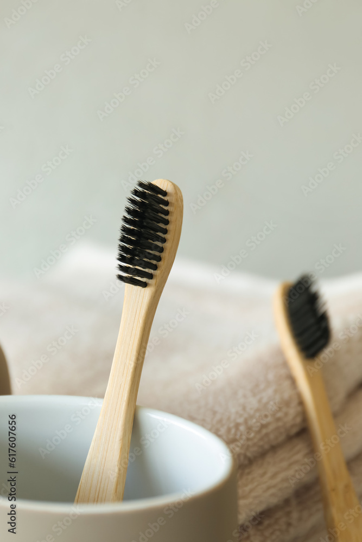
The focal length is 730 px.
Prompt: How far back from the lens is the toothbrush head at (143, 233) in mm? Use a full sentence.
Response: The toothbrush head at (143, 233) appears at a camera distance of 191 mm.

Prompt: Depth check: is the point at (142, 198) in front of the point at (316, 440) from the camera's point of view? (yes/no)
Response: yes

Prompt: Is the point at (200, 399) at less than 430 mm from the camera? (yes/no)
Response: yes

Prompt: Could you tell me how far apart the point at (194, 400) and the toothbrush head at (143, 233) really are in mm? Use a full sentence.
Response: A string stretched from the point at (194, 400) to the toothbrush head at (143, 233) would measure 93 mm.

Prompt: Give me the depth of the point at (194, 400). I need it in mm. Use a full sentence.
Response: The z-distance from the camera to the point at (194, 400) is 263 mm.

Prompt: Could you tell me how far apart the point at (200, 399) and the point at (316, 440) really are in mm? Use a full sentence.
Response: The vector from the point at (200, 399) to the point at (316, 440) has a length of 44 mm.

